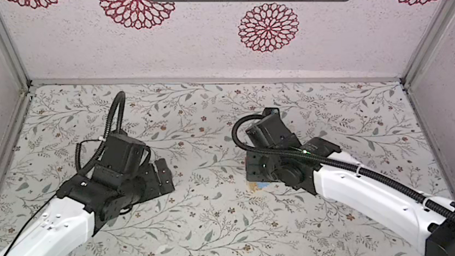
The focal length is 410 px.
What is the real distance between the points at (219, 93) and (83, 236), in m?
0.73
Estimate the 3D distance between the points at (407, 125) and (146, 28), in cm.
77.9
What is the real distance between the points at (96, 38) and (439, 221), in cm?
96.1
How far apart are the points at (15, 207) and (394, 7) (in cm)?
110.1
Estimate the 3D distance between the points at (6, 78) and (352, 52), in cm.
103.0
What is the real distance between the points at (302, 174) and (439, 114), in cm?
72.8
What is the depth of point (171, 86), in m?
1.24
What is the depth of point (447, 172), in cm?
109.3
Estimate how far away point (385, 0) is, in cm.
108.0
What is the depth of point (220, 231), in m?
0.93
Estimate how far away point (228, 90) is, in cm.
122.0
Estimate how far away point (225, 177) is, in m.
1.03
